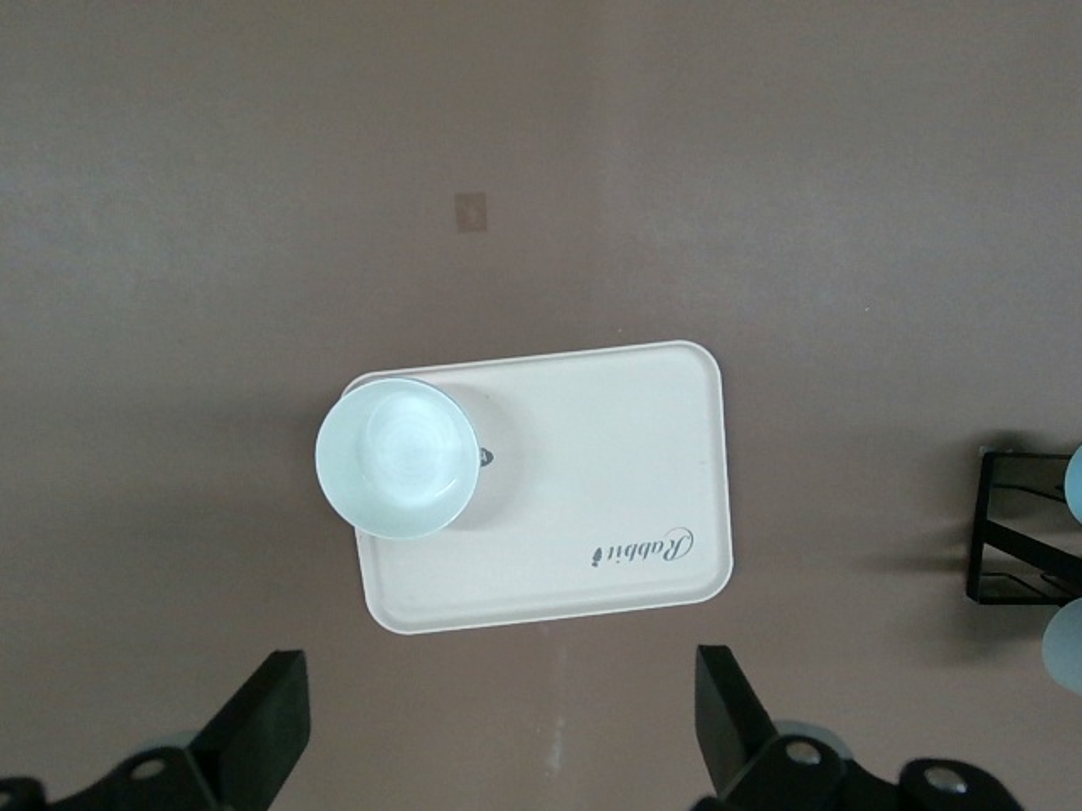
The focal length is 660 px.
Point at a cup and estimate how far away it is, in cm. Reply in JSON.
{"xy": [393, 455], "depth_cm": 51.6}
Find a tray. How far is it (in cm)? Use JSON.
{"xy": [558, 489], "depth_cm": 53.7}
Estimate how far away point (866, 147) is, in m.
0.51
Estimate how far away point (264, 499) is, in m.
0.53
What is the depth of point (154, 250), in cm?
50.5
